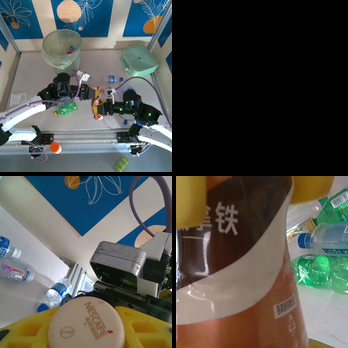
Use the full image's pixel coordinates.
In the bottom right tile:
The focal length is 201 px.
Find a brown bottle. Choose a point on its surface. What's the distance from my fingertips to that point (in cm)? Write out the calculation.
Where the fingertips would meet: pixel (241, 347), depth ~ 9.4 cm
Brown bottle: pixel (239, 322), depth ~ 5.7 cm
Forward = object depth - fingertip depth = 5.7 - 9.4 = -3.7 cm
Right of the fingertips ~ -0.1 cm
Down from the fingertips ~ -2.0 cm
Distance = sqrt(forward**2 + right**2 + down**2) = sqrt((-3.7)**2 + (-0.1)**2 + (-2.0)**2) = 4.2 cm
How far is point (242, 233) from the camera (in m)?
0.055
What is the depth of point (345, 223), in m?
0.339
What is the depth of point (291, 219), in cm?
45.1
